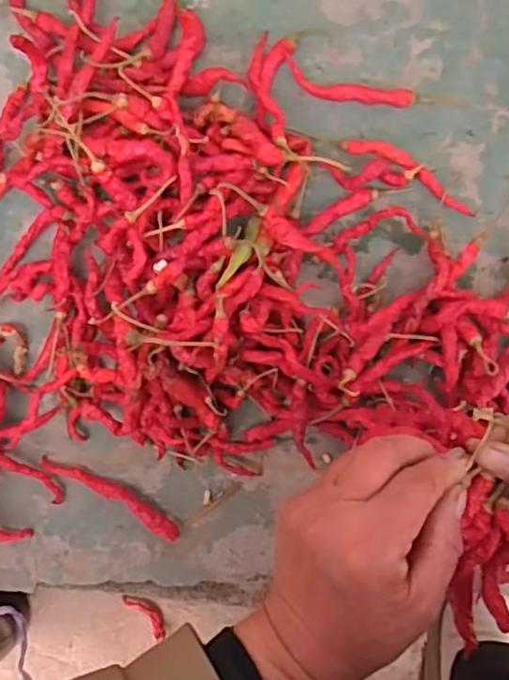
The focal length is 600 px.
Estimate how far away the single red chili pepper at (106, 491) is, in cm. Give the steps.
Edges: (45, 457), (179, 535)
True span ≈ 12.2 cm
Span in pixels = sqrt((179 - 45)^2 + (535 - 457)^2) = 155 px
Depth = focal length * true span / span in pixels = 600 * 12.2 / 155 = 47.2 cm
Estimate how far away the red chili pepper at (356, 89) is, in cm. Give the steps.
Edges: (289, 67), (414, 101)
True span ≈ 9.1 cm
Span in pixels = sqrt((414 - 289)^2 + (101 - 67)^2) = 130 px
Depth = focal length * true span / span in pixels = 600 * 9.1 / 130 = 42.0 cm
